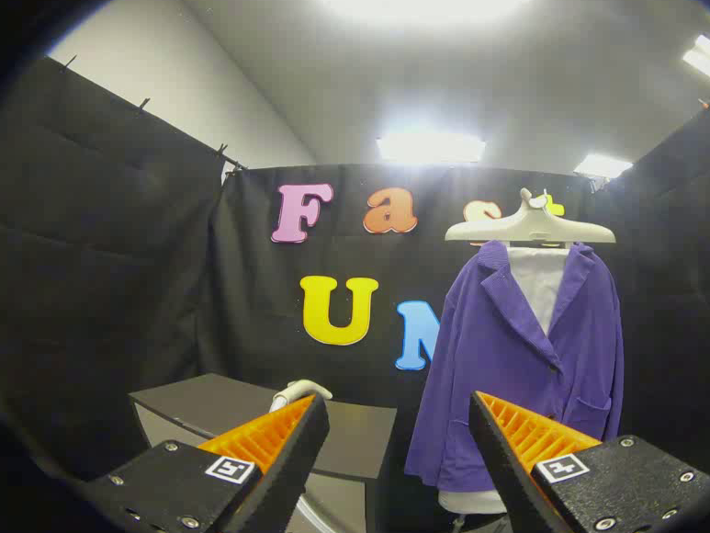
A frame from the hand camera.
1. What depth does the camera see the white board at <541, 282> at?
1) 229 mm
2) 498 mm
2
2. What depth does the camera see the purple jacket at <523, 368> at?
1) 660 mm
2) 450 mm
2
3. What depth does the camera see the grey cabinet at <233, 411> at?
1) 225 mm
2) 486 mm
2
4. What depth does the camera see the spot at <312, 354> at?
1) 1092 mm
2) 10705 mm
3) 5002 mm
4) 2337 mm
1
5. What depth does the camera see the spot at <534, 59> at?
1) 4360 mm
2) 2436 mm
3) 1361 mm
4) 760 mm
3
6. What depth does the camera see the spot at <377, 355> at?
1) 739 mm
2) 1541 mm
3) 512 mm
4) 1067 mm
4
